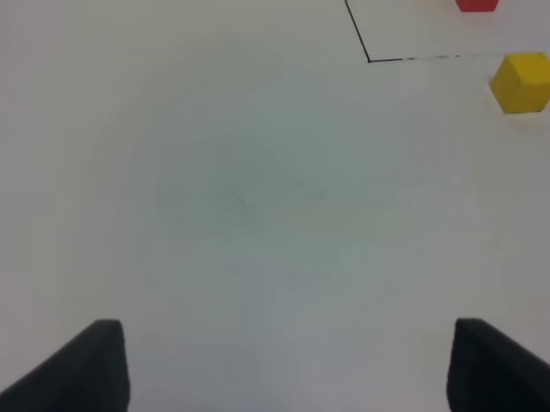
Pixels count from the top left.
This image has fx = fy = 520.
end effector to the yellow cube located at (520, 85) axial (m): 0.367
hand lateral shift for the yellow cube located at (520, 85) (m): right 0.211
